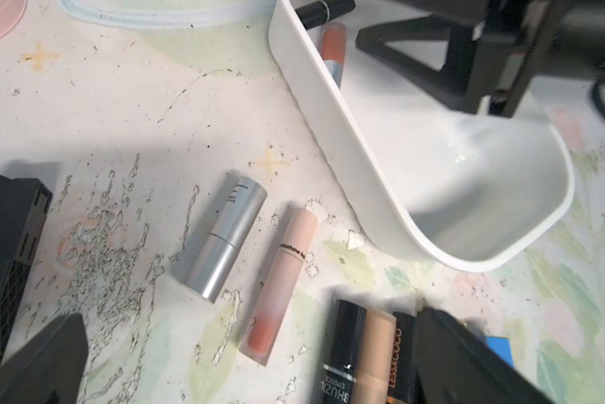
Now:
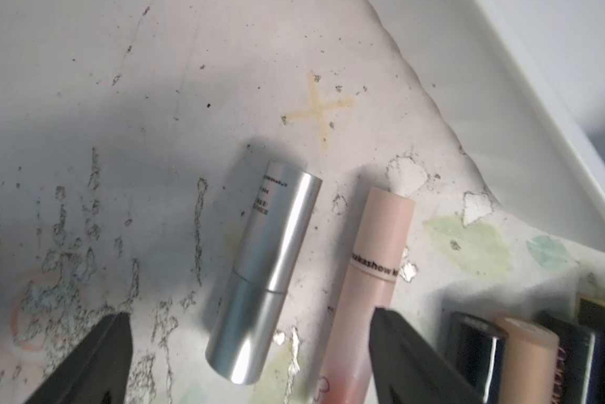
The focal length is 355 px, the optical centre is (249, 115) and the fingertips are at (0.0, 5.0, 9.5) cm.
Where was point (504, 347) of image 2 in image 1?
[365, 314]
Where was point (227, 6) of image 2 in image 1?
[228, 99]
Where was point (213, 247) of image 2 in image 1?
[196, 227]
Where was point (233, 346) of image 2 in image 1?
[203, 272]
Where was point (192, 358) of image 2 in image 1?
[169, 296]
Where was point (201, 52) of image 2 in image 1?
[209, 118]
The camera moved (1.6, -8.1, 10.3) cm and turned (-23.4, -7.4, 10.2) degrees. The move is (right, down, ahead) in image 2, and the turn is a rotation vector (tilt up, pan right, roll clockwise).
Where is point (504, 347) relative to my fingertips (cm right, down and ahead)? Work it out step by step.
Same point in image 1: (365, 314)
Lens distortion: small
Without the rotation = (365, 314) rotated by (23.4, 7.4, -10.2) degrees = (421, 133)
Parallax in y = 133 - 347 = -214 px
Pixels from centre = 133 - 115 = 18 px
Depth = (focal length * move down - pixels from centre * move ahead) / parallax = (355 * (-8.1) - 18 * 10.3) / (-214) = (-2875.5 - 185.4) / (-214) = -3060.9 / (-214) = 14.3 cm
Right of the camera ≈ 10.3 cm
Down from the camera ≈ 8.7 cm
Offset = (right, down, depth) - fingertips = (10.3, 8.7, 14.3) - (0.0, 5.0, 9.5) = (10.3, 3.7, 4.8) cm
Between the fingers? no
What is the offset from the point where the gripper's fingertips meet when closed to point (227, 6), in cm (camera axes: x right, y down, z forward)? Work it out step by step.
Same point in image 1: (228, 99)
Lens distortion: small, but non-square pixels can throw off triangulation
Depth by eye ≈ 15.8 cm
Right of the camera ≈ -1.0 cm
Down from the camera ≈ -4.6 cm
Offset = (right, down, depth) - fingertips = (-1.0, -4.6, 15.8) - (0.0, 5.0, 9.5) = (-1.0, -9.6, 6.3) cm
Between the fingers? no
